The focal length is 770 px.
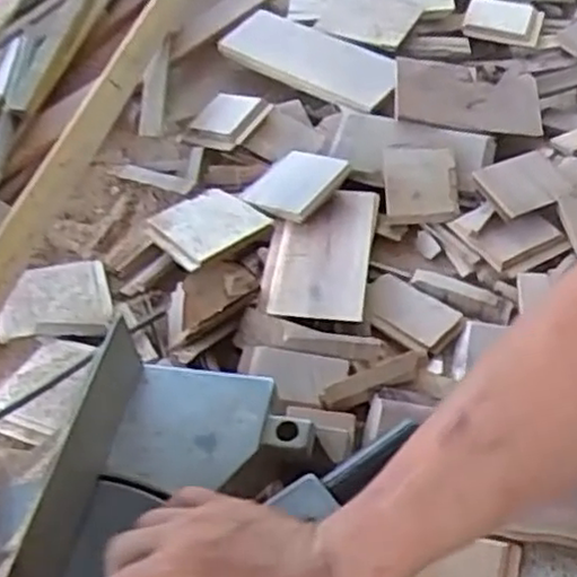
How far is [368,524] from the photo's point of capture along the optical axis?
1.198ft

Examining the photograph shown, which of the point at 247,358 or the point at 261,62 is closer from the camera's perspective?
the point at 247,358

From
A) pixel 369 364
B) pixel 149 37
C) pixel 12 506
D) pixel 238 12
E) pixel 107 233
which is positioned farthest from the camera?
pixel 238 12

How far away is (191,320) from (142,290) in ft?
0.20

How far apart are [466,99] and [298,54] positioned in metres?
0.21

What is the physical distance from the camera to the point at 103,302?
0.72 m

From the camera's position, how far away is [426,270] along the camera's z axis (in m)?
0.73

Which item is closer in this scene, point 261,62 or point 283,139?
point 283,139

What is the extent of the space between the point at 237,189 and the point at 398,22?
318 millimetres

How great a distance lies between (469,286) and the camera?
2.358 ft

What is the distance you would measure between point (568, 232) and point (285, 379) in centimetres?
32.5

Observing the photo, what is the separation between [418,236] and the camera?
76.4 cm

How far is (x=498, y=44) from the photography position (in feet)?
3.13

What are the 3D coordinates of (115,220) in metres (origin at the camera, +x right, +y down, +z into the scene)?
(-0.172, -0.067, 0.800)

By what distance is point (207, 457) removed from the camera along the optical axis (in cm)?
49.9

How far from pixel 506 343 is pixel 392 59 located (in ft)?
1.98

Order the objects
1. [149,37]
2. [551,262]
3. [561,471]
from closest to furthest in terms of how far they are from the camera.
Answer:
[561,471]
[551,262]
[149,37]

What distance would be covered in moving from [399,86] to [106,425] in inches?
20.66

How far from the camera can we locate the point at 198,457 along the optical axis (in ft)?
1.64

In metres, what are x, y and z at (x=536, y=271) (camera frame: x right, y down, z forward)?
(0.234, -0.016, 0.706)

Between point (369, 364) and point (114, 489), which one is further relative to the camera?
point (369, 364)

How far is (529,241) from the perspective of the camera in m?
0.73

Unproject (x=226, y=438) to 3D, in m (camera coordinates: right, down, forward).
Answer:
(-0.040, 0.099, 0.507)
